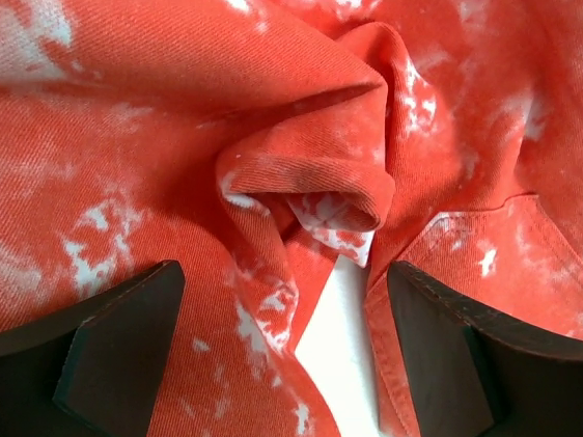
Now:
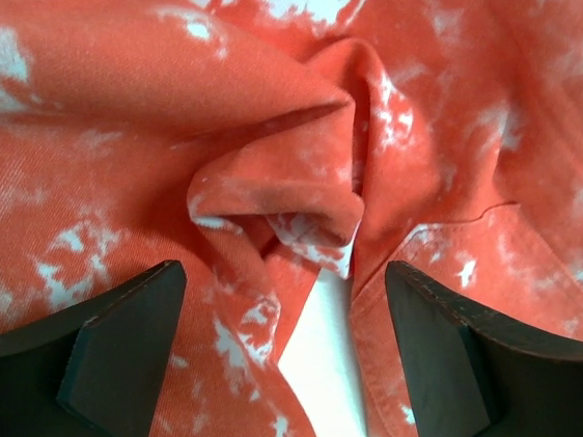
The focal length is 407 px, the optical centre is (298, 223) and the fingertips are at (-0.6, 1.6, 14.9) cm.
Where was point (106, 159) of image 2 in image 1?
[134, 135]
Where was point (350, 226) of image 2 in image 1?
[383, 208]
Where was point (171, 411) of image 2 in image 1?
[194, 394]
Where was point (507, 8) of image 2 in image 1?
out of view
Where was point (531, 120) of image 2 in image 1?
[555, 109]
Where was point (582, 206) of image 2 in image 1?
out of view
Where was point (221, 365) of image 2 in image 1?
[243, 349]
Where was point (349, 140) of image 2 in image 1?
[382, 121]
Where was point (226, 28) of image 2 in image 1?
[263, 2]
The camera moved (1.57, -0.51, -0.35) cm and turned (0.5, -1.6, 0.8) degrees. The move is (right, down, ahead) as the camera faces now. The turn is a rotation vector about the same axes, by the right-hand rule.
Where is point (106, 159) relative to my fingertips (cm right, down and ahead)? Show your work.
Match in image 1: (134, 135)
Lens distortion: small
Without the rotation = (134, 135) rotated by (-0.5, 1.6, -0.8) degrees = (146, 142)
Parallax in x = 146 - 106 = 40 px
Pixels from centre = 146 - 298 = -152 px
Depth = (focal length * move right - pixels from centre * move ahead) / parallax = (407 * 1.57 - (-152) * (-0.35)) / 40 = (638.99 - 53.2) / 40 = 585.79 / 40 = 14.6 cm
Right of the camera = (x - centre x) * depth / focal length = (106 - 298) * 14.6 / 407 = -6.9 cm
Down from the camera = (y - centre y) * depth / focal length = (159 - 223) * 14.6 / 407 = -2.3 cm
From the fingertips = (right, down, depth) - fingertips = (-6.9, -2.3, 14.6) - (-0.6, 1.6, 14.9) = (-6.3, -3.9, -0.3) cm
Is that point where the fingertips would close? no
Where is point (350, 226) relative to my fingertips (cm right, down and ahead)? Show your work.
Match in image 1: (383, 208)
Lens distortion: small
Without the rotation = (383, 208) rotated by (-0.5, 1.6, -0.8) degrees = (395, 210)
Parallax in x = 395 - 350 = 45 px
Pixels from centre = 395 - 298 = 97 px
Depth = (focal length * move right - pixels from centre * move ahead) / parallax = (407 * 1.57 - 97 * (-0.35)) / 45 = (638.99 - (-33.95)) / 45 = 672.94 / 45 = 15.0 cm
Right of the camera = (x - centre x) * depth / focal length = (350 - 298) * 15.0 / 407 = 1.9 cm
Down from the camera = (y - centre y) * depth / focal length = (226 - 223) * 15.0 / 407 = 0.1 cm
From the fingertips = (right, down, depth) - fingertips = (1.9, 0.1, 15.0) - (-0.6, 1.6, 14.9) = (2.5, -1.5, 0.1) cm
Is that point where the fingertips would close? maybe
